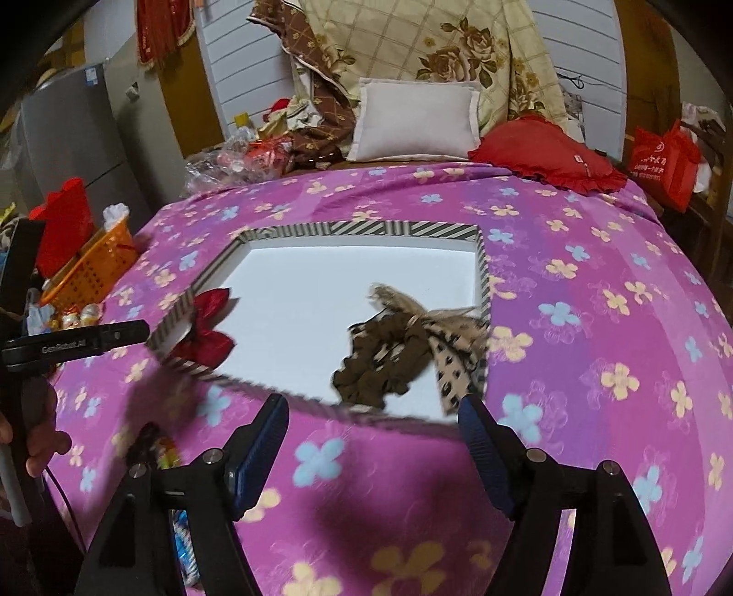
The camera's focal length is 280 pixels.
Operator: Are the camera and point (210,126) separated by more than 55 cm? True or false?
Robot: True.
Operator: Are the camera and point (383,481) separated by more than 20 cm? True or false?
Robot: False.
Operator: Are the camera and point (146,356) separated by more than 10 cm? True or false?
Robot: True.
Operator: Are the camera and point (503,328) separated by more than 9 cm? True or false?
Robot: True.
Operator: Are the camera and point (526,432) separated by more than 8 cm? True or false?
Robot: True.
